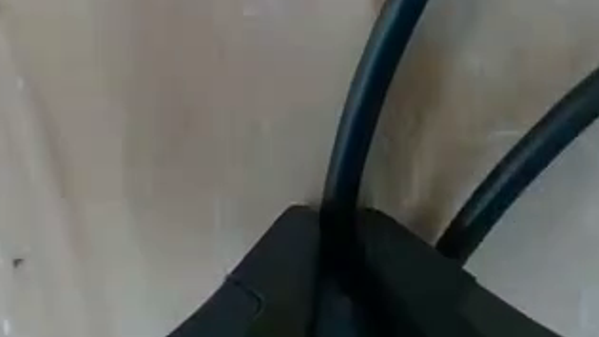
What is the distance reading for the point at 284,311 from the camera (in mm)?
67

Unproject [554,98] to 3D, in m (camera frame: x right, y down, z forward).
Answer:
(0.039, -0.011, 0.095)

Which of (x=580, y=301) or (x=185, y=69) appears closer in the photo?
(x=185, y=69)

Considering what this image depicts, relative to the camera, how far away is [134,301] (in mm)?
105

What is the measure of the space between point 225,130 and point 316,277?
28 mm

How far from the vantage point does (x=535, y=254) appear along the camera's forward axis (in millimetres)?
108

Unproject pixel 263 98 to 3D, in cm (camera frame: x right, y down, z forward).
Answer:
(-0.5, -1.0, 9.1)

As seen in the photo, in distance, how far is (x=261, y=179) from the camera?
97mm

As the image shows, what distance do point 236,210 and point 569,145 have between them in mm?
54

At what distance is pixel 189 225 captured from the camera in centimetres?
9.9

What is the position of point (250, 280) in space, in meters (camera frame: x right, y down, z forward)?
(-0.006, 0.013, 0.074)

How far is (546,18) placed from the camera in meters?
0.089

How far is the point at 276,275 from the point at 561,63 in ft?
0.176

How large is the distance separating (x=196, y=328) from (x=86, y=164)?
0.041 metres

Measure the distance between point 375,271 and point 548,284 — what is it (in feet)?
0.152

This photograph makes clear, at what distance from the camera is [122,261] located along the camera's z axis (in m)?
0.101

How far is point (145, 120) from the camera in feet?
0.298

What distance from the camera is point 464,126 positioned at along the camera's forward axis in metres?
0.096

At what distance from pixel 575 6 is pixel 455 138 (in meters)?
0.026

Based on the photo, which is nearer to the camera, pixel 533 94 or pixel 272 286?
pixel 272 286
